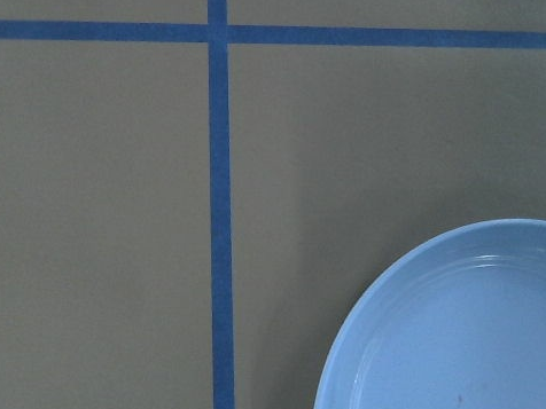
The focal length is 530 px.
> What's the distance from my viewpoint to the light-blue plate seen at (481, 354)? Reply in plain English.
Somewhere near 0.268 metres.
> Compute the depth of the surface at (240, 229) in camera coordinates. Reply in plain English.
Somewhere near 0.262 metres.
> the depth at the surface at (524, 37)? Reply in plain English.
I'd estimate 0.292 metres.
